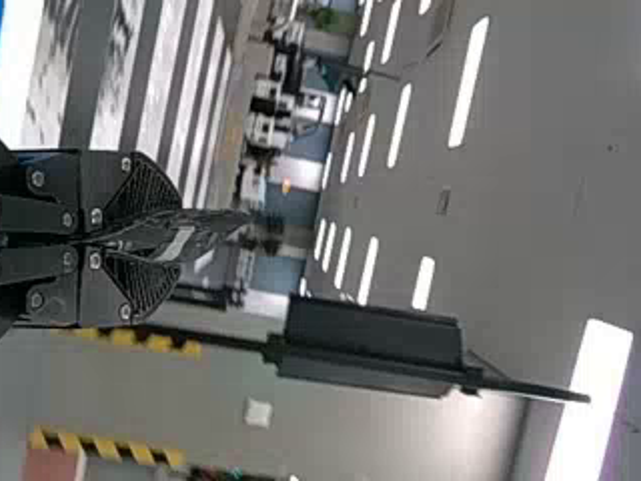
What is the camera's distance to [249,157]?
9.373 meters

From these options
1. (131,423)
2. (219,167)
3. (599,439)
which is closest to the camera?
(599,439)

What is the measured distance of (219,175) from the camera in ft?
22.182

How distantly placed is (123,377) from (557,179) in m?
2.759

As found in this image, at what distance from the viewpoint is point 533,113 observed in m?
3.078

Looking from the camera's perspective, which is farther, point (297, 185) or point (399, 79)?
point (297, 185)

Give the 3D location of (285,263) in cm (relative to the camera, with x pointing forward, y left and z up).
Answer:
(1231.4, 100.0, -65.2)

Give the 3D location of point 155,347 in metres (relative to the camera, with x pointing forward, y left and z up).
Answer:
(2.259, 0.868, -0.563)

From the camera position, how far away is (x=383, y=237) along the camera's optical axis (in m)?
6.431

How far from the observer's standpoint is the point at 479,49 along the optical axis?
4.284 m

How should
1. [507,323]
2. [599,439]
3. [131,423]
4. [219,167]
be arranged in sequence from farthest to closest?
[219,167], [507,323], [131,423], [599,439]

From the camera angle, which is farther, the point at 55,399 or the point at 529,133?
the point at 529,133

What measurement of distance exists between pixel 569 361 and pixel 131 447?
2.338m

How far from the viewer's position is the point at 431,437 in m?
2.424

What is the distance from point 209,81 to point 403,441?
13.827 feet

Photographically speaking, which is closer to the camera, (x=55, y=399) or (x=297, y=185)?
(x=55, y=399)

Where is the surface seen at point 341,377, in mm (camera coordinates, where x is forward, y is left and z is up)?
(1732, -83, -548)

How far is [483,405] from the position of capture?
96.82 inches

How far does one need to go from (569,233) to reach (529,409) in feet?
3.388

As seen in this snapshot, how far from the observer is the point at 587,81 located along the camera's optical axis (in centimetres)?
256.7

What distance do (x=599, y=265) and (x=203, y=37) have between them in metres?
3.899

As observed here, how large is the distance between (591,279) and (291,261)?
10326mm

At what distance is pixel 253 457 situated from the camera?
2316 mm
